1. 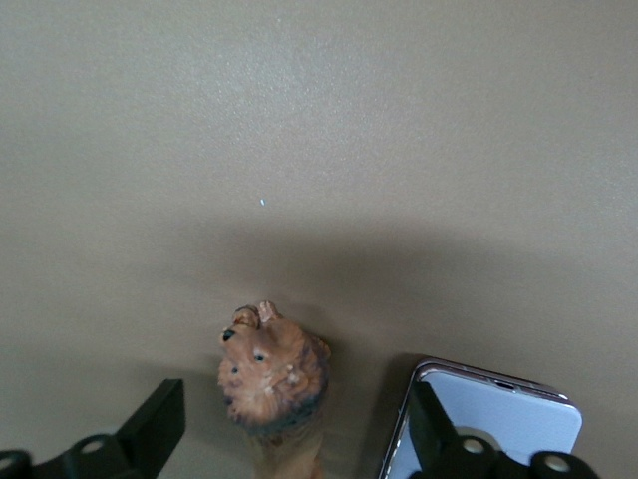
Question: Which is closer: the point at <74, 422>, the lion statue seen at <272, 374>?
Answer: It looks like the lion statue seen at <272, 374> is nearer.

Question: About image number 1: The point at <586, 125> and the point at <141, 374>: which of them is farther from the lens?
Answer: The point at <141, 374> is the more distant one.

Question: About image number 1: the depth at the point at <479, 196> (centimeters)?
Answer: About 16.6 cm.

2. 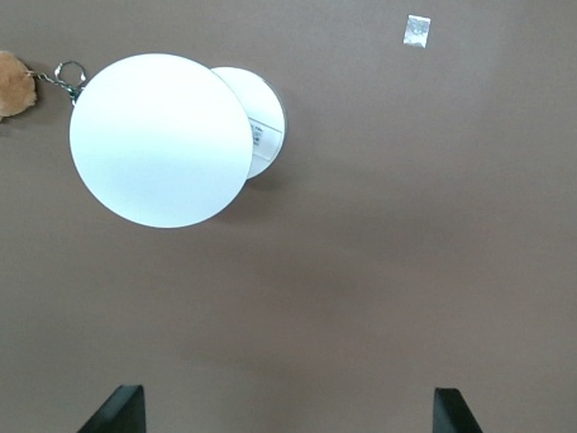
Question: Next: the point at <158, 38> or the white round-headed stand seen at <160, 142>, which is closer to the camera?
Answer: The white round-headed stand seen at <160, 142> is the nearer one.

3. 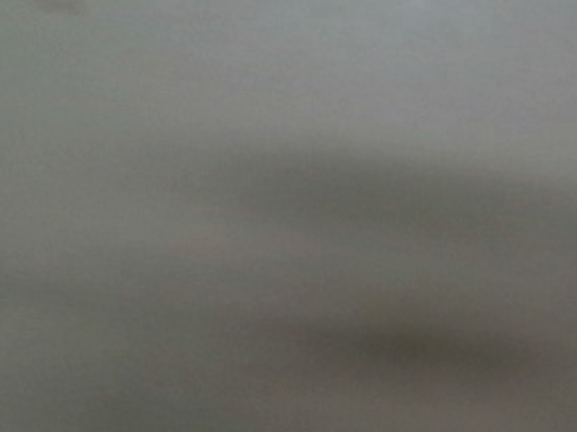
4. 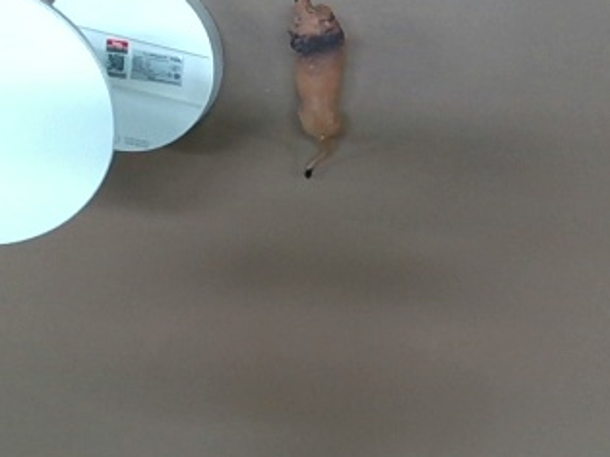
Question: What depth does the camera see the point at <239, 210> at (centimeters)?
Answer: Maybe 55.7 cm.

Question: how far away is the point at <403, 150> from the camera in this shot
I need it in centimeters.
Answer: 53.4 cm from the camera.

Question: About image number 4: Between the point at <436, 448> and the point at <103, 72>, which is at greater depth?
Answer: The point at <436, 448>.

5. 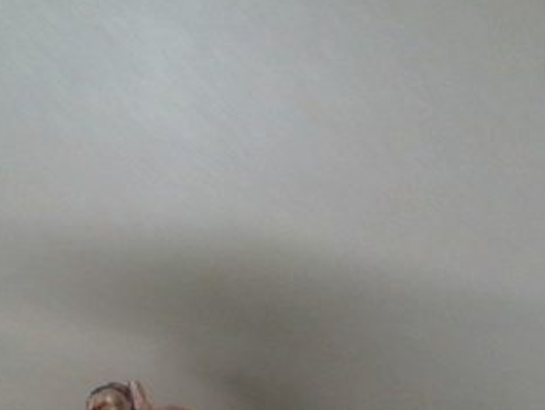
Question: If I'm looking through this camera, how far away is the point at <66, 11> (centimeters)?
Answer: Roughly 26.3 cm.

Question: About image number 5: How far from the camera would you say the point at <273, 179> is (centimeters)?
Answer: The camera is 27.2 cm from the point at <273, 179>.

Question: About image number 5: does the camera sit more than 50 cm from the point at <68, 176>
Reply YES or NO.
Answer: NO

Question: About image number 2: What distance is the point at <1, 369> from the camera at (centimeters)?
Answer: Approximately 63.3 cm.

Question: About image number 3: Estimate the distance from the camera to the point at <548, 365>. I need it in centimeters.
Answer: Depth: 41.7 cm.

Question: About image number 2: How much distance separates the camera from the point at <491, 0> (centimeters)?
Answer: Maybe 49.5 cm.

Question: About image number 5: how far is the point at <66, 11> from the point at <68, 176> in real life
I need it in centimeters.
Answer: Just about 6.3 cm.

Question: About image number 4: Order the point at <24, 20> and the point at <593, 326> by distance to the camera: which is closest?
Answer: The point at <24, 20>, by the look of it.

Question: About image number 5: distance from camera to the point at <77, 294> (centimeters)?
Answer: Close to 26.9 cm.

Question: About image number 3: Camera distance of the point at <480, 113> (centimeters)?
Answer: Its depth is about 39.6 cm.

